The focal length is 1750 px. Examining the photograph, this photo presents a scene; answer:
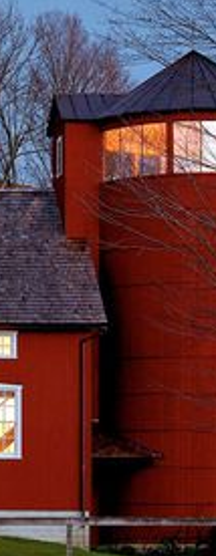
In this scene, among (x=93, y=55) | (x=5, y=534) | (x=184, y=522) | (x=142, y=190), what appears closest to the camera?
(x=142, y=190)

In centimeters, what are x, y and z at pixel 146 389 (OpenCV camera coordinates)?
(79, 230, 3631)

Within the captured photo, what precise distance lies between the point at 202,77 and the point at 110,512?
2747cm

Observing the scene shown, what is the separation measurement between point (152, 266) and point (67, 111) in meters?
3.95

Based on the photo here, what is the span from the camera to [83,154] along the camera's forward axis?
123 ft

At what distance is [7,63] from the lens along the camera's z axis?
57.1 m

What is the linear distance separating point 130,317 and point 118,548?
188 inches

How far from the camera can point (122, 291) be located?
37107 mm

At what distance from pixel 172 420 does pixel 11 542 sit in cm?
438

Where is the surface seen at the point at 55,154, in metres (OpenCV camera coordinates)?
(-1.18, -2.80, 39.47)

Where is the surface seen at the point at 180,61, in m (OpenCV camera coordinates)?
(0.44, -1.31, 10.53)

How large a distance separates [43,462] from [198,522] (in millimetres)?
9793

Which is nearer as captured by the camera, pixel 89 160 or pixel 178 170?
pixel 178 170

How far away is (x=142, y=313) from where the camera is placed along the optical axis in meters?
36.5

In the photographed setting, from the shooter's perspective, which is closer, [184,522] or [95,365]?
[184,522]

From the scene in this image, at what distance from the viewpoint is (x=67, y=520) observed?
2529cm

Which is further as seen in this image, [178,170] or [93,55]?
[93,55]

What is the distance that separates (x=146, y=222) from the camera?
105 ft

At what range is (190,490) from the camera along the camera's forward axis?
35769 millimetres

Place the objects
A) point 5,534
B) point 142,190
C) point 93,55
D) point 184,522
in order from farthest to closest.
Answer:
1. point 93,55
2. point 5,534
3. point 184,522
4. point 142,190

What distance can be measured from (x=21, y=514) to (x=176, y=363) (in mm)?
4370

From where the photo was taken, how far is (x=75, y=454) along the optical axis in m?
35.5

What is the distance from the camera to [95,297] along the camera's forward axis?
3577 cm
